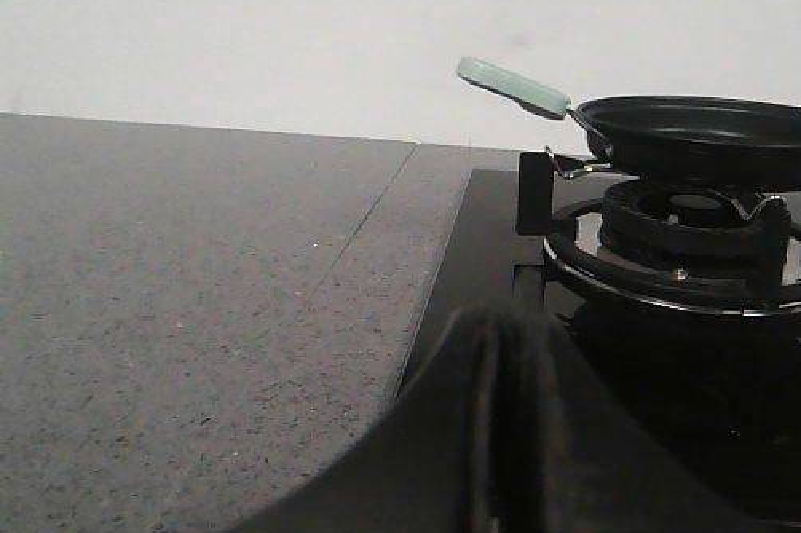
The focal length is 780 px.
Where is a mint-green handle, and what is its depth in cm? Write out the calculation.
Position in the image: (533, 94)
Opposite edges: (460, 64), (567, 111)
Size in the image = sqrt((567 - 460)^2 + (111 - 64)^2) = 117 px
True size ≈ 5.7 cm
Depth = focal length * true size / size in the image = 780 * 5.7 / 117 = 38.0 cm
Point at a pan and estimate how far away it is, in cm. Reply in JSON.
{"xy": [678, 141], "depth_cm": 38.4}
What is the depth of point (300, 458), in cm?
27.7
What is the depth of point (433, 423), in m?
0.085
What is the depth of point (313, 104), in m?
0.750
